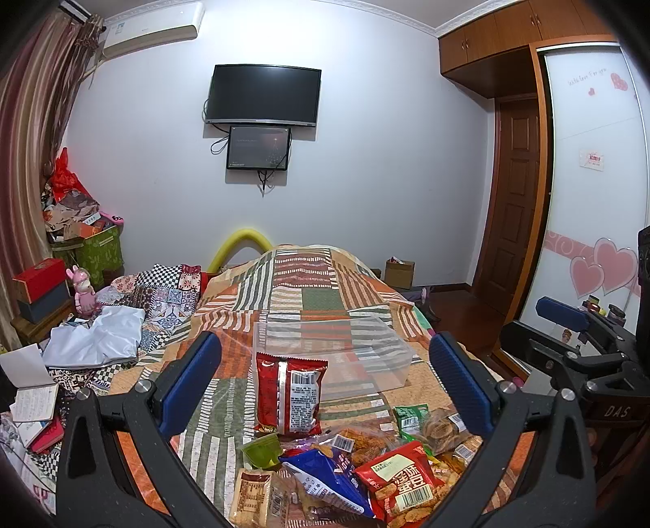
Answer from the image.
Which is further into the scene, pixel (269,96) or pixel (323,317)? pixel (269,96)
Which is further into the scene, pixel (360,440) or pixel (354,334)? pixel (354,334)
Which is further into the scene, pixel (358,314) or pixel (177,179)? pixel (177,179)
